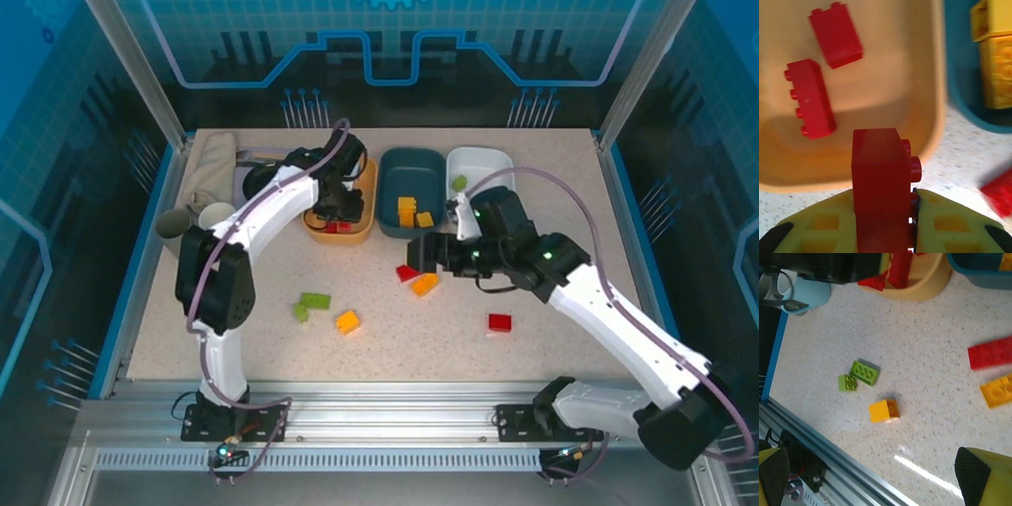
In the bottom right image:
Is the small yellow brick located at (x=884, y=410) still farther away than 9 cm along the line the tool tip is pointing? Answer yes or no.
Yes.

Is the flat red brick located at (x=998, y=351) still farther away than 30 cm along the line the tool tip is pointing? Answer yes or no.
No.

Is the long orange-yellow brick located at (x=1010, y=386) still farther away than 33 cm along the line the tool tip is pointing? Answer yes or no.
No.

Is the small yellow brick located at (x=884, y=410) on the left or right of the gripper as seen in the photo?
Right.

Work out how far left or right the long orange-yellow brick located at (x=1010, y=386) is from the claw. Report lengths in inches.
Roughly 6.5 in right for the long orange-yellow brick located at (x=1010, y=386).

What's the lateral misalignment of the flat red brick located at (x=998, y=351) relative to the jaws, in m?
It comes to 0.159 m right.

